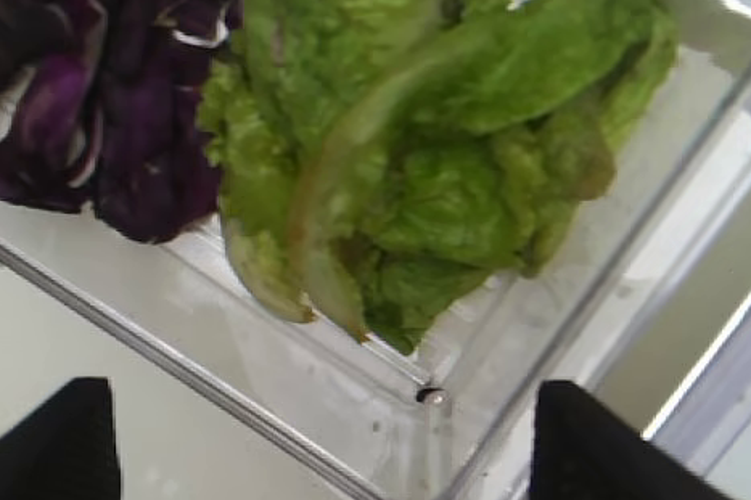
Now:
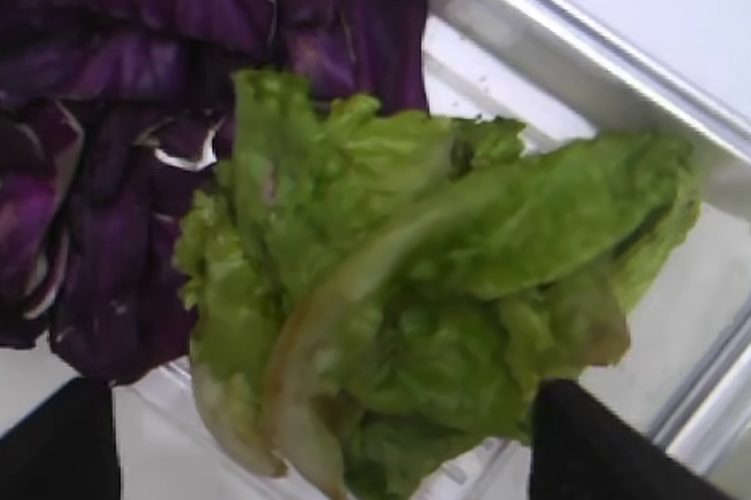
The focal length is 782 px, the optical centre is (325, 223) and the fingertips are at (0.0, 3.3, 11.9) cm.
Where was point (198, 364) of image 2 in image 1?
[227, 220]
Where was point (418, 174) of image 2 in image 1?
[413, 27]
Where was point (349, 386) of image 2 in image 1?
[362, 226]
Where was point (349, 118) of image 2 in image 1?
out of view
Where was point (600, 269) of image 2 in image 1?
[586, 107]
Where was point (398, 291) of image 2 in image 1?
[400, 135]
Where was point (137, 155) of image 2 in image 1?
[157, 34]
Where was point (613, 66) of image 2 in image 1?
out of view
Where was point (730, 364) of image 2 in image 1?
[693, 174]
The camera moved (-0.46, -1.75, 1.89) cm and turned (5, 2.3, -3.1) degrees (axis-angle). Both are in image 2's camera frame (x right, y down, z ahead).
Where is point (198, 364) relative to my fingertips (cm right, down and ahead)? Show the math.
In image 1: (227, 220)
Lens distortion: small
With the camera's turn undone = (227, 220) rotated by (-5, -2.3, 3.1) degrees = (193, 282)
Parallax in y = 282 - 364 = -82 px
Pixels from centre = 282 - 223 = 59 px
Depth = (focal length * move down - pixels from centre * move ahead) / parallax = (782 * (-1.75) - 59 * 1.89) / (-82) = (-1368.5 - 111.51) / (-82) = -1480.01 / (-82) = 18.0 cm
Right of the camera = (x - centre x) * depth / focal length = (198 - 325) * 18.0 / 782 = -2.9 cm
Down from the camera = (y - centre y) * depth / focal length = (364 - 223) * 18.0 / 782 = 3.2 cm
From the fingertips = (right, down, depth) - fingertips = (-2.9, 3.2, 18.0) - (0.0, 3.3, 11.9) = (-2.9, -0.1, 6.1) cm
Between the fingers? no
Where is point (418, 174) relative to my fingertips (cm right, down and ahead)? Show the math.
In image 1: (413, 27)
Lens distortion: small
With the camera's turn undone = (413, 27) rotated by (-5, -2.3, 3.1) degrees = (388, 103)
Parallax in y = 103 - 174 = -71 px
Pixels from centre = 103 - 223 = -120 px
Depth = (focal length * move down - pixels from centre * move ahead) / parallax = (782 * (-1.75) - (-120) * 1.89) / (-71) = (-1368.5 - (-226.8)) / (-71) = -1141.7 / (-71) = 16.1 cm
Right of the camera = (x - centre x) * depth / focal length = (418 - 325) * 16.1 / 782 = 1.9 cm
Down from the camera = (y - centre y) * depth / focal length = (174 - 223) * 16.1 / 782 = -1.0 cm
From the fingertips = (right, down, depth) - fingertips = (1.9, -1.0, 16.1) - (0.0, 3.3, 11.9) = (1.9, -4.3, 4.2) cm
Between the fingers? no
